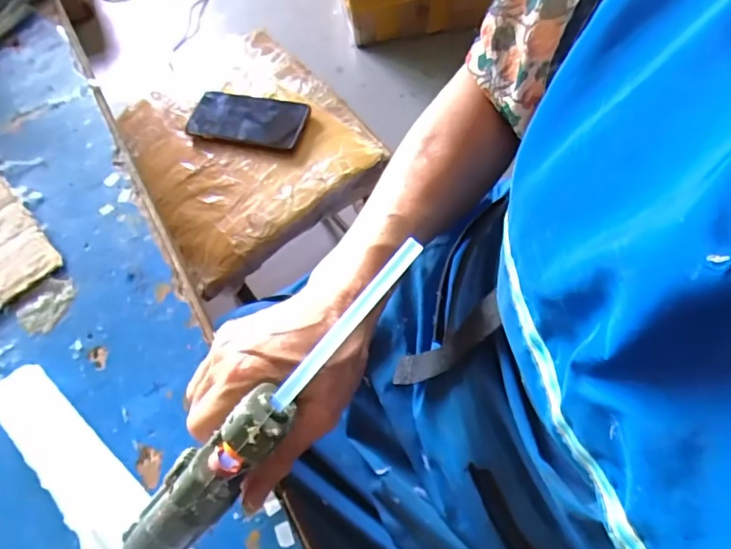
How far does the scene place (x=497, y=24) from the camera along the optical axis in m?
0.291

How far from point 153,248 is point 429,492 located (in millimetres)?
269

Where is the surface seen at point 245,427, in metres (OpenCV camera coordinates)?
(-0.049, 0.062, 0.200)

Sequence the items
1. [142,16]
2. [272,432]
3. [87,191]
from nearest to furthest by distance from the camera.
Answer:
[272,432]
[87,191]
[142,16]

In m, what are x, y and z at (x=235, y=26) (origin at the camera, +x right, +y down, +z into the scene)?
(-0.400, -0.759, 1.503)

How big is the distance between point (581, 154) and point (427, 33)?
1291 mm

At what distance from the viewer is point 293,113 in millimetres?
680

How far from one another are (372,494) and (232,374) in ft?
0.664

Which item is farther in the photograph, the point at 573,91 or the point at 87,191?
the point at 87,191

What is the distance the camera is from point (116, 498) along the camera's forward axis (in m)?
0.276

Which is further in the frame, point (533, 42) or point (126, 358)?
point (126, 358)

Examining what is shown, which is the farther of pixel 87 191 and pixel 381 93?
pixel 381 93

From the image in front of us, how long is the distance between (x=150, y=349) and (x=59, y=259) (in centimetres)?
10.8

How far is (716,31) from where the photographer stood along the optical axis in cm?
15.9

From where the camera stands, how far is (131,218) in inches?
14.90

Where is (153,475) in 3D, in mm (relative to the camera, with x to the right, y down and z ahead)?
(-127, 120, 294)

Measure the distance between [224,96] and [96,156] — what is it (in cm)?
33.8

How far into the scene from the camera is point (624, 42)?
189 mm

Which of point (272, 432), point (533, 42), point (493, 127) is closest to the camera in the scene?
point (272, 432)

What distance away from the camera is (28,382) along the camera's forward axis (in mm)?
305

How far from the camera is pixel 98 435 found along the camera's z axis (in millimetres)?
296

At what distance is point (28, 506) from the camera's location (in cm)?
29.3

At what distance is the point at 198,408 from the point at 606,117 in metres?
0.229
